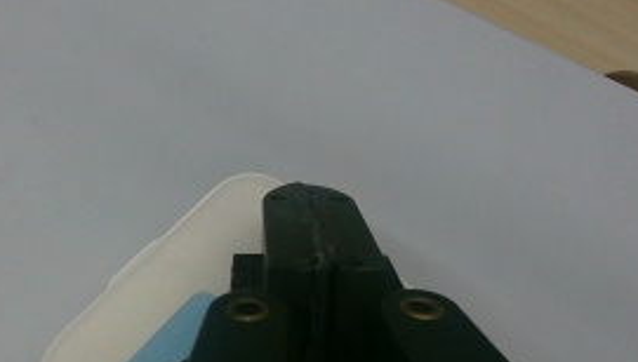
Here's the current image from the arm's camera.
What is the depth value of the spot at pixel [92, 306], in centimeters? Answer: 11.5
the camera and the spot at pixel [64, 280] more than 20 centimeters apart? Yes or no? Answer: No
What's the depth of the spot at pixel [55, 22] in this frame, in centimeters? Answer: 16.7
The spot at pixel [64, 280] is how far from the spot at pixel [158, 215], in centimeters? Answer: 3.0
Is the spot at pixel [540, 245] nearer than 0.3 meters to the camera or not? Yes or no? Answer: Yes
